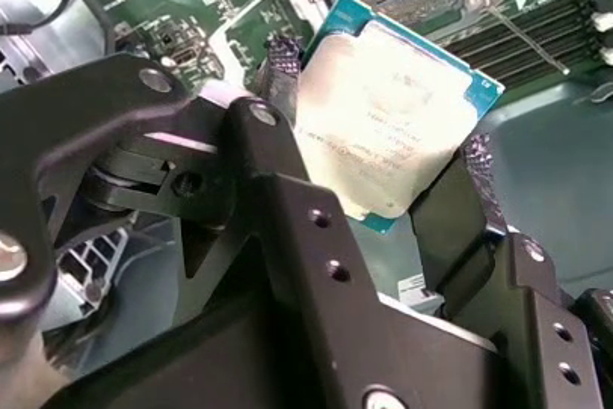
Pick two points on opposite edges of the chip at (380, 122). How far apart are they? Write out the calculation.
Real span ~ 4.3 cm
Endpoints: (299, 73), (446, 162)
Apparent span = sqrt((446 - 299)**2 + (162 - 73)**2) = 172 px
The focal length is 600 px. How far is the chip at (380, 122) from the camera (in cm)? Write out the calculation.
Depth = focal length * real span / apparent span = 600 * 4.3 / 172 = 15.0 cm
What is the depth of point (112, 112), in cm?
9.1
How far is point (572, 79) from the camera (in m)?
0.32
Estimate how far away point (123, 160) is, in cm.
9.9
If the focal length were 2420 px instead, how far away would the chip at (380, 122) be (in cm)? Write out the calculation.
Depth = focal length * real span / apparent span = 2420 * 4.3 / 172 = 60.5 cm
